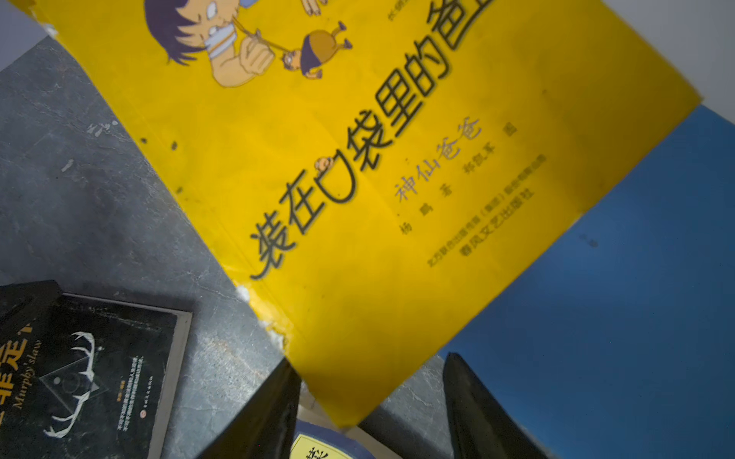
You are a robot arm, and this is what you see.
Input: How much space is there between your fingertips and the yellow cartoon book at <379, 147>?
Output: 2.9 inches away.
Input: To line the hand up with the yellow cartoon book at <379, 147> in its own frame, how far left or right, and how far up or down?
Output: It's 0.2 inches right and 2.7 inches up.
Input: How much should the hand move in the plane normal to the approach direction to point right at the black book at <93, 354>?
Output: Move 10.7 inches left and 5.3 inches down.
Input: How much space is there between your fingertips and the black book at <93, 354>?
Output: 12.7 inches away.
